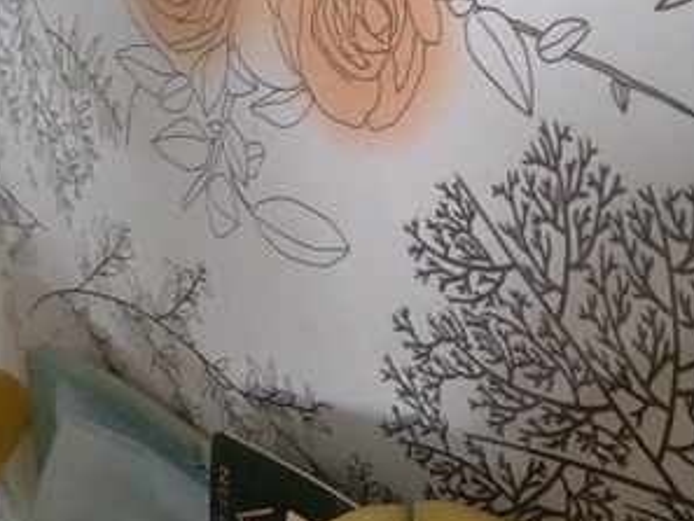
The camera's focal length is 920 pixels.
farther of the vip card seen at (258, 503) and the spot at pixel (134, 199): the spot at pixel (134, 199)
farther of the spot at pixel (636, 57) and the card holder seen at (101, 494): the card holder seen at (101, 494)
farther of the spot at pixel (43, 234) and the spot at pixel (662, 367): the spot at pixel (43, 234)
farther of the spot at pixel (428, 260) and the spot at pixel (57, 54): the spot at pixel (57, 54)
the spot at pixel (197, 414) observed depth: 15.4 cm
dist the vip card seen at (258, 503) to the card holder seen at (101, 494): 5.4 cm
